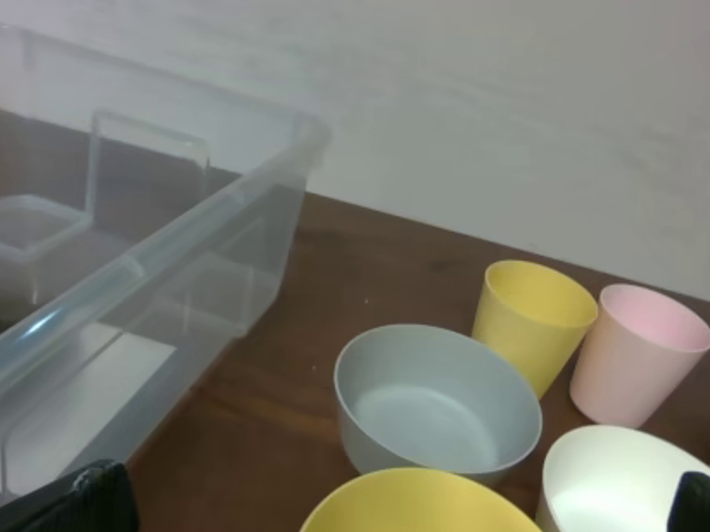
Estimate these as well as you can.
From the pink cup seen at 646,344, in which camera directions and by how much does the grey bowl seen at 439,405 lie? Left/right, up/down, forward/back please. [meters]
0.125 to the left, 0.041 down, 0.025 forward

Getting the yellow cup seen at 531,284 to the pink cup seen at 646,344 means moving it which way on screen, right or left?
right

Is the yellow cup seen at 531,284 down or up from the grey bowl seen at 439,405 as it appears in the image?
up

